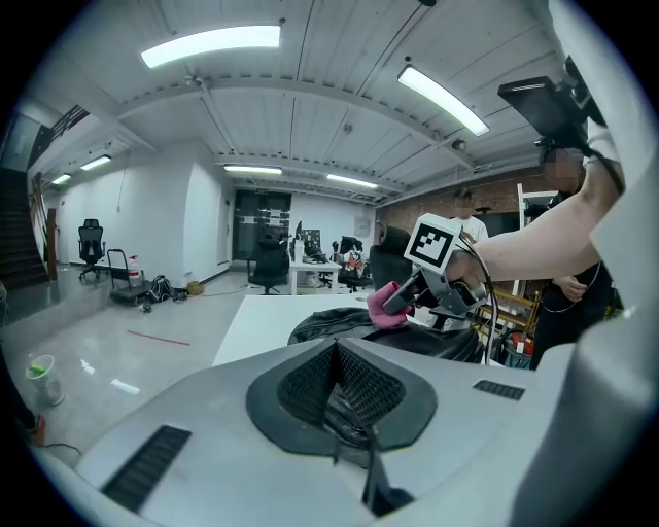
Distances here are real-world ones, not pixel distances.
The distance separating the spot at pixel (478, 235) and the spot at pixel (403, 306) is roughly 1.61 meters.
The spot at pixel (444, 140) lies at roughly 1.67 meters from the camera.
Of the spot at pixel (344, 281) and the spot at pixel (478, 235), the more distant from the viewpoint is the spot at pixel (344, 281).
The spot at pixel (317, 258) lies at roughly 1.90 meters from the camera.
Ranking the spot at pixel (405, 150) and the spot at pixel (409, 216) by depth, the farther comes out as the spot at pixel (409, 216).
In camera coordinates, the spot at pixel (403, 306) has a depth of 0.26 meters.
